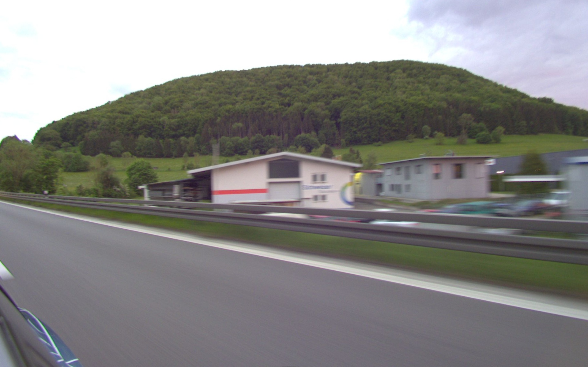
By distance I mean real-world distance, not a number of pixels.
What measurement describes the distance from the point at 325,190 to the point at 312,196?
2.14m

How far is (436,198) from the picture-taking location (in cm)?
5059

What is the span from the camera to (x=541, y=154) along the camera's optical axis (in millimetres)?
43239

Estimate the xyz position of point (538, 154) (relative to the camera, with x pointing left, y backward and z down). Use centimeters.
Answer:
(-3543, -4352, -381)

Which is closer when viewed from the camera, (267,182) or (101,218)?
(101,218)

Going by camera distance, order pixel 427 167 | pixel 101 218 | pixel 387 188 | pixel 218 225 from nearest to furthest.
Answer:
1. pixel 218 225
2. pixel 101 218
3. pixel 427 167
4. pixel 387 188

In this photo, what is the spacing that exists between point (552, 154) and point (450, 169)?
36.0 metres

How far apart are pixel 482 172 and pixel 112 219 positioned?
55805 millimetres

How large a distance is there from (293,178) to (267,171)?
3.94 m

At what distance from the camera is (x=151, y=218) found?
12.1 meters

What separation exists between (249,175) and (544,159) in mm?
41620

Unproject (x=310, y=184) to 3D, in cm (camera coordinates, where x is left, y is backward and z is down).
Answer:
(-311, -4518, 29)

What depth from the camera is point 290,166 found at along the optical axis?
44.9 metres

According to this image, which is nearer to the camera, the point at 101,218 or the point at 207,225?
the point at 207,225

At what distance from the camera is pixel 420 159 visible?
52.5m

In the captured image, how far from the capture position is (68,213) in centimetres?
1888

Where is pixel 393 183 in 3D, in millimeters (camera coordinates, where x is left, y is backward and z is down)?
(-21161, -62443, 291)

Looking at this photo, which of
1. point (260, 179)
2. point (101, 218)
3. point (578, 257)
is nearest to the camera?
point (578, 257)

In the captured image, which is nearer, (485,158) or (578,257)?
(578,257)

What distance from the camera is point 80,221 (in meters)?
14.0

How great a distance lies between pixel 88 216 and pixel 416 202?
156ft

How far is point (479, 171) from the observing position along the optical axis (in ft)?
170

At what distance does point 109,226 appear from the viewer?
12.0 meters
